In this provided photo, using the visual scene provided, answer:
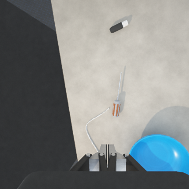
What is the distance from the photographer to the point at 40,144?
0.801 metres

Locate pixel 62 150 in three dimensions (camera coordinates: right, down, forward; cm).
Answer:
(-23.7, 41.3, 100.9)

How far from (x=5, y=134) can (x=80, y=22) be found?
1.811 ft

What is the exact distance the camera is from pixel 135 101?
38.0 cm

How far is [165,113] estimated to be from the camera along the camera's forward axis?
36.2 centimetres

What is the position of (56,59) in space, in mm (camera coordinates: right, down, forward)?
(-301, -279, 1086)

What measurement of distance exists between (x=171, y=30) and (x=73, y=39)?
0.273m

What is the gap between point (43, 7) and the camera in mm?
1352

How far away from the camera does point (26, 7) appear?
55.07 inches

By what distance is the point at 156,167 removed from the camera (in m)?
0.382

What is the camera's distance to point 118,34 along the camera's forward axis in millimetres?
371

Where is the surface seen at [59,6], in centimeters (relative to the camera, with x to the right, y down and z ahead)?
(-10.3, -26.0, 40.5)

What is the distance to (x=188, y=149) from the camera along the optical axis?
0.358 metres

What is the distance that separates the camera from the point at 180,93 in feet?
1.137

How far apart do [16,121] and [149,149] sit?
23.75 inches
